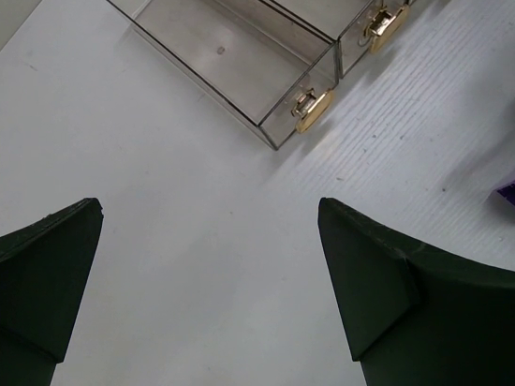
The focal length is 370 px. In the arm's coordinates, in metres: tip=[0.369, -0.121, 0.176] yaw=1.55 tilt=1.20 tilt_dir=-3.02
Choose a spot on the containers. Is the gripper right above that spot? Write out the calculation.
Containers: pixel (237, 49)
Going straight down, the gripper lands at: (284, 239)
Gap right in the image ~ -0.034 m
Gap up in the image ~ 0.178 m
Image right, in the arm's axes = (cos(yaw), sin(yaw)) = (cos(1.55), sin(1.55)) = (0.021, 1.000)
Image up, in the arm's axes = (-sin(yaw), cos(yaw)) = (-1.000, 0.021)
Move = gap right * image right + gap up * image up = -0.034 * (0.021, 1.000) + 0.178 * (-1.000, 0.021) = (-0.179, -0.030) m
Goal = tip + move = (0.369, -0.121) + (-0.179, -0.030) = (0.190, -0.151) m
Distance to move = sqrt((-0.179)**2 + (-0.030)**2) = 0.181 m
Lined up (within 0.02 m)? 0.181 >= 0.02, so no
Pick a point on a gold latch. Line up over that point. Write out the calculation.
Gold latch: pixel (312, 109)
Going straight down, the gripper lands at: (284, 239)
Gap right in the image ~ 0.035 m
Gap up in the image ~ 0.087 m
Image right, in the arm's axes = (cos(yaw), sin(yaw)) = (cos(1.55), sin(1.55)) = (0.021, 1.000)
Image up, in the arm's axes = (-sin(yaw), cos(yaw)) = (-1.000, 0.021)
Move = gap right * image right + gap up * image up = 0.035 * (0.021, 1.000) + 0.087 * (-1.000, 0.021) = (-0.086, 0.037) m
Goal = tip + move = (0.369, -0.121) + (-0.086, 0.037) = (0.283, -0.084) m
Distance to move = sqrt((-0.086)**2 + 0.037**2) = 0.094 m
Already lined up (within 0.02 m)? 0.094 >= 0.02, so no
